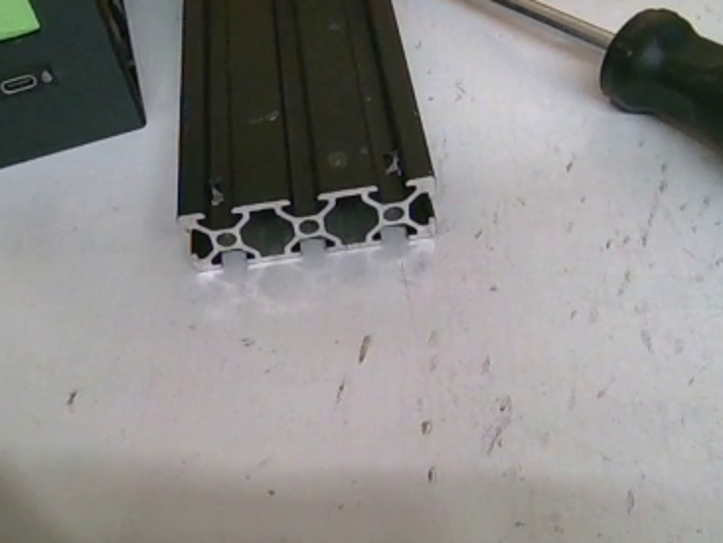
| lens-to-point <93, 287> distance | 0.193 m. |
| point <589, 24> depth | 0.224 m. |
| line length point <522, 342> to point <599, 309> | 0.019 m. |
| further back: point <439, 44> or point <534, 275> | Point <439, 44>. |
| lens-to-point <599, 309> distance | 0.175 m. |
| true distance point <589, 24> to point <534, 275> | 0.082 m. |
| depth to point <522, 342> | 0.171 m. |
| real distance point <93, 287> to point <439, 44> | 0.126 m. |
